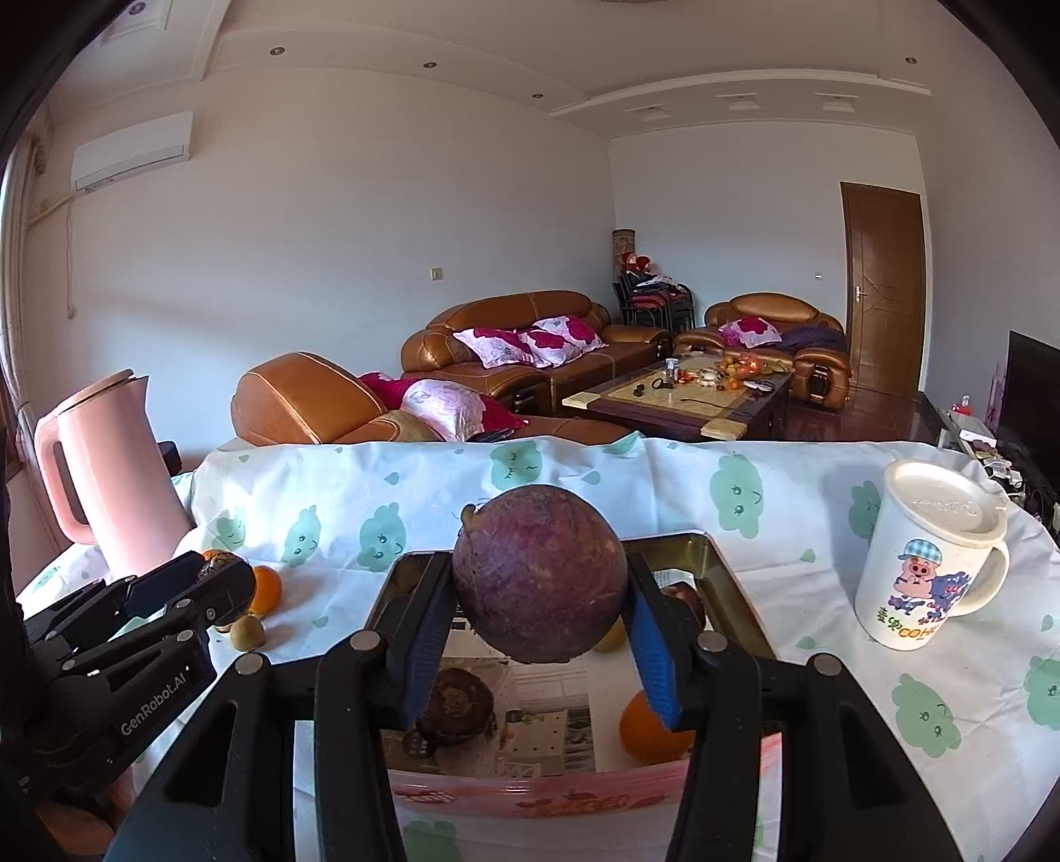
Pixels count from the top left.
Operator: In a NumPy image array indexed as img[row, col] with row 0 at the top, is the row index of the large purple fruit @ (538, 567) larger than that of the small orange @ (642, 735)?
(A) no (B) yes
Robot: A
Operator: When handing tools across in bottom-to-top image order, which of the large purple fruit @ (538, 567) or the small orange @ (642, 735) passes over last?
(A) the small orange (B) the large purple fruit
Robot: B
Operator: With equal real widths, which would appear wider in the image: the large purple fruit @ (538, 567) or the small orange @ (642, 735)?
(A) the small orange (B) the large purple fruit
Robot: B
